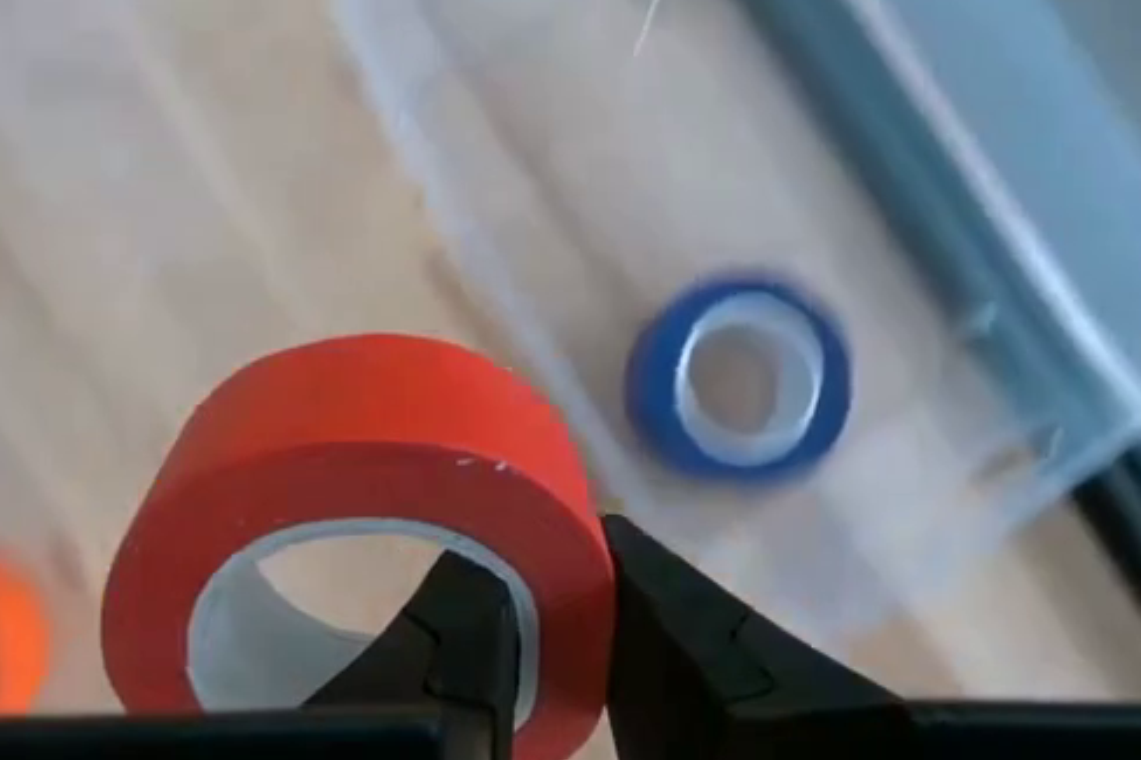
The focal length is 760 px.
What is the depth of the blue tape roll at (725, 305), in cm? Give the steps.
True span ≈ 5.8 cm
Edge pixels: (737, 279), (737, 480)
Span in the image = 480 − 279 = 201 px
Depth = focal length × true span / span in the image = 760 × 5.8 / 201 = 21.9 cm
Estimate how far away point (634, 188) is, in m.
0.247
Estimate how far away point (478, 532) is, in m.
0.084
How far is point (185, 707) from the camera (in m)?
0.095
